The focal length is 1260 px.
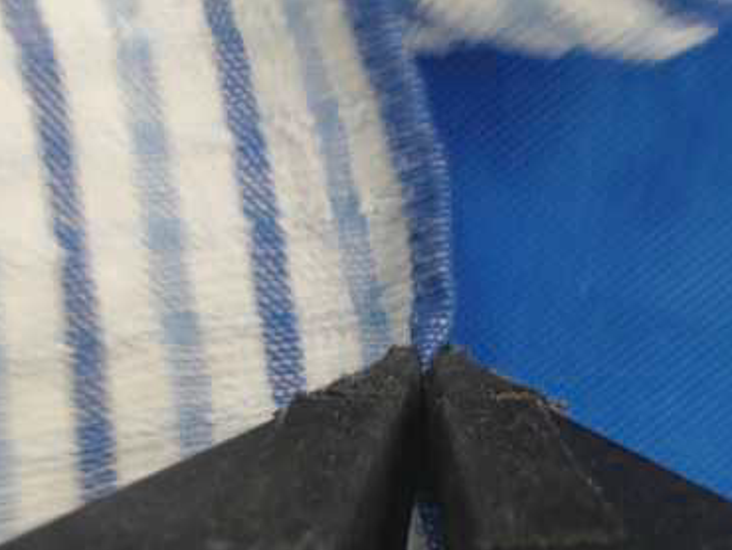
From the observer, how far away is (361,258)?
158mm

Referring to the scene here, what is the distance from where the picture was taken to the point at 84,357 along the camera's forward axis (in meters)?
0.156

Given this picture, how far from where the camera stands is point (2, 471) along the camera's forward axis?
0.154 meters

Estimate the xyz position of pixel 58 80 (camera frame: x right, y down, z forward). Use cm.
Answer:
(-3.9, -2.5, 16.2)

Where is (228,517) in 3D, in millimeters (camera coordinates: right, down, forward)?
(-10, 18, 92)

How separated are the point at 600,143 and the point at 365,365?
0.162 feet

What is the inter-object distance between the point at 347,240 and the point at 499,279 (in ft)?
0.089

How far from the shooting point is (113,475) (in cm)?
15.3

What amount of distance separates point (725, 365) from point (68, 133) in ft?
0.302

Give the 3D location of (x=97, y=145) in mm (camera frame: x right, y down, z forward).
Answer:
(-34, -16, 160)

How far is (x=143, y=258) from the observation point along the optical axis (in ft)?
0.517

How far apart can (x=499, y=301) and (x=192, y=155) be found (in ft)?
0.153

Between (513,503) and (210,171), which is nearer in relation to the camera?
(513,503)

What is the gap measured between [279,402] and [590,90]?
6.4 centimetres

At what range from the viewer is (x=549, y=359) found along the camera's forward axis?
0.173 meters

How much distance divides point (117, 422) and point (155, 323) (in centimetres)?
1.3

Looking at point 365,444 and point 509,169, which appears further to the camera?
point 509,169

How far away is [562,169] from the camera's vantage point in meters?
0.177

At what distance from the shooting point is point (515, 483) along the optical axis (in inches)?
3.94

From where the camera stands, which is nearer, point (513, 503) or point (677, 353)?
point (513, 503)

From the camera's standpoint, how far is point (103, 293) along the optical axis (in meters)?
0.157
